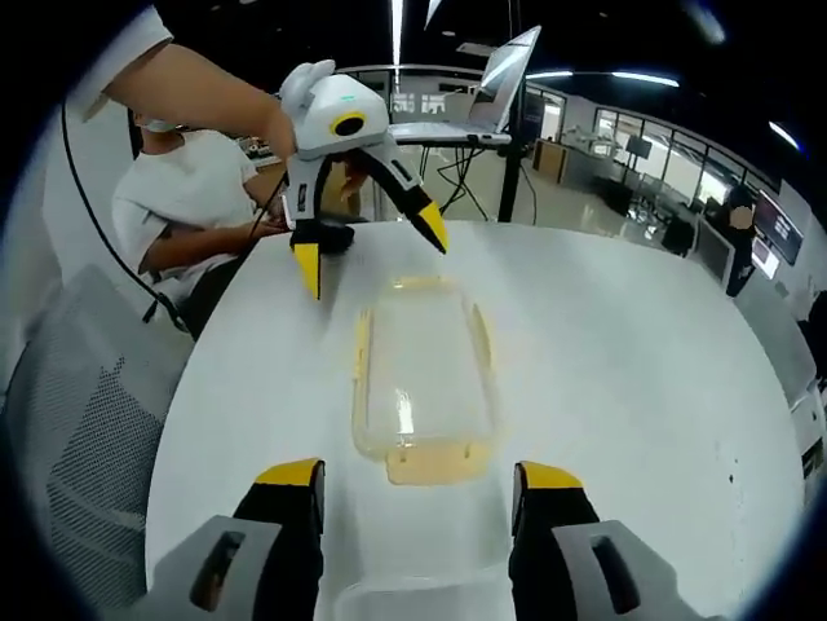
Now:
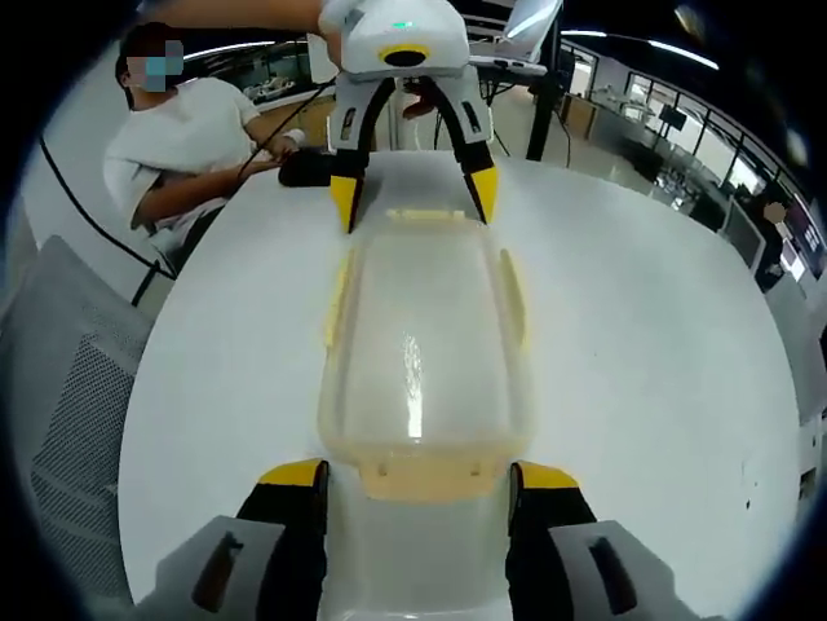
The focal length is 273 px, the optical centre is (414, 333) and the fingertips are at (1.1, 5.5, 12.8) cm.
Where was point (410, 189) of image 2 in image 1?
[396, 255]
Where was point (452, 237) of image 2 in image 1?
[436, 295]
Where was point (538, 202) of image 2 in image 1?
[504, 259]
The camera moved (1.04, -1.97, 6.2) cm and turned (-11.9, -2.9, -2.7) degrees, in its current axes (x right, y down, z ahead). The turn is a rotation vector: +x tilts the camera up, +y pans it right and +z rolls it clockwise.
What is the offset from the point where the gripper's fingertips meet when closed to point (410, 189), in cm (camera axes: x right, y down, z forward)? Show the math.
Same point in image 1: (396, 255)
Lens distortion: small
With the camera's turn undone = (396, 255) rotated by (11.9, 2.9, 2.7) degrees = (414, 188)
Disparity in x = 414 - 410 = 4 px, too small to triangulate
Estimated depth: about 25.3 cm
Right of the camera: about -0.4 cm
Down from the camera: about -14.8 cm
Offset = (right, down, depth) - fingertips = (-0.4, -14.8, 25.3) - (1.1, 5.5, 12.8) = (-1.5, -20.3, 12.5) cm
Between the fingers? no
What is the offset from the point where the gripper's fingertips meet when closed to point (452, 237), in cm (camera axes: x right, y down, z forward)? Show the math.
Same point in image 1: (436, 295)
Lens distortion: small
With the camera's turn undone = (436, 295) rotated by (11.9, 2.9, 2.7) degrees = (455, 236)
Disparity in x = 455 - 452 = 3 px, too small to triangulate
Estimated depth: about 20.9 cm
Right of the camera: about 3.1 cm
Down from the camera: about -7.7 cm
Offset = (right, down, depth) - fingertips = (3.1, -7.7, 20.9) - (1.1, 5.5, 12.8) = (2.0, -13.2, 8.1) cm
Between the fingers? no
